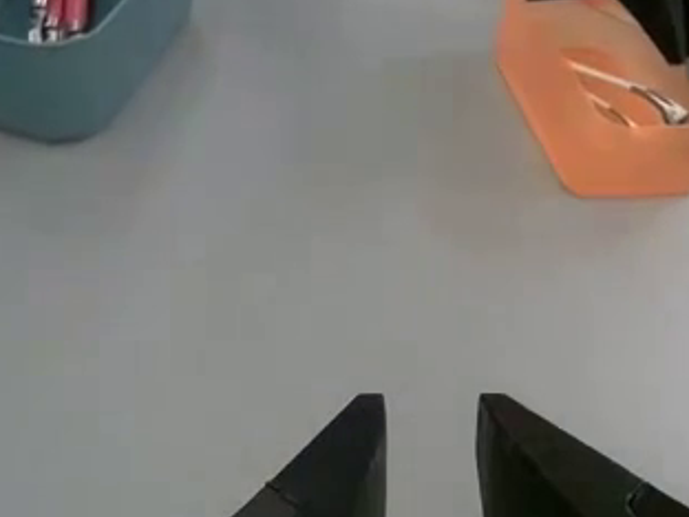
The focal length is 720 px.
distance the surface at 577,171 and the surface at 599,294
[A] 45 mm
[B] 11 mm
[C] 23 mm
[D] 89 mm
[D] 89 mm
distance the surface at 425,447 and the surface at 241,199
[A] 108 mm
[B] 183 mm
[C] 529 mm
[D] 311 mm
[B] 183 mm
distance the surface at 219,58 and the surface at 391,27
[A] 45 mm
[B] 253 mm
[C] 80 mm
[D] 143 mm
[D] 143 mm
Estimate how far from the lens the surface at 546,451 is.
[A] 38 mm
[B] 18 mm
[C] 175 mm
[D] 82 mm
[D] 82 mm
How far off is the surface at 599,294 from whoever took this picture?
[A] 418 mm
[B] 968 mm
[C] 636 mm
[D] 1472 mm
[A] 418 mm
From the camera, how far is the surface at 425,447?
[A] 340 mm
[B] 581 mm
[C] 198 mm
[A] 340 mm
